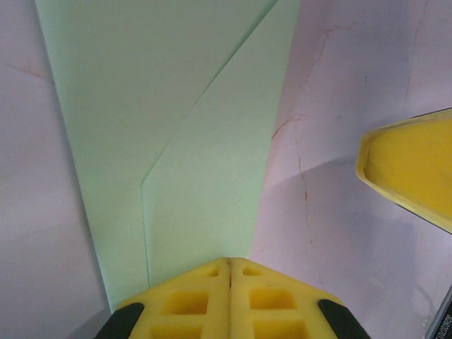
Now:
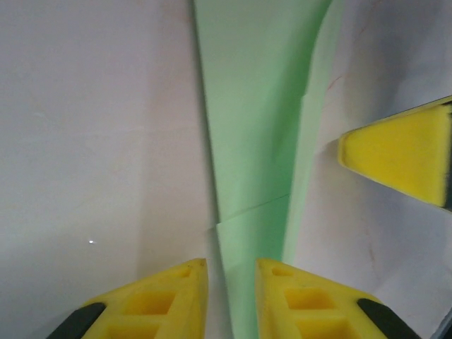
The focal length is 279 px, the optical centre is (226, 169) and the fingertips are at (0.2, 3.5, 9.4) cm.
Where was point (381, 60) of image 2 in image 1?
[340, 96]
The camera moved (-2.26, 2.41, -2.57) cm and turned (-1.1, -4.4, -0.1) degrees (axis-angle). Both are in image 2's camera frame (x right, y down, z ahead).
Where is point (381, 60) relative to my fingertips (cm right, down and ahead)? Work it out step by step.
Match in image 1: (340, 96)
Lens distortion: small
Corrected for the turn = (340, 96) rotated by (1.1, 4.4, 0.1) degrees = (367, 88)
Parallax in y = 88 − 60 = 28 px
Pixels from centre = 88 − 169 = -81 px
Depth = (focal length × move down − pixels from centre × move ahead) / parallax = (279 × 2.41 − (-81) × (-2.57)) / 28 = (672.39 − 208.17) / 28 = 464.22 / 28 = 16.6 cm
Right of the camera ≈ 9.4 cm
Down from the camera ≈ -6.6 cm
From the fingertips = (right, down, depth) − fingertips = (9.4, -6.6, 16.6) − (0.2, 3.5, 9.4) = (9.2, -10.1, 7.2) cm
Between the fingers? no
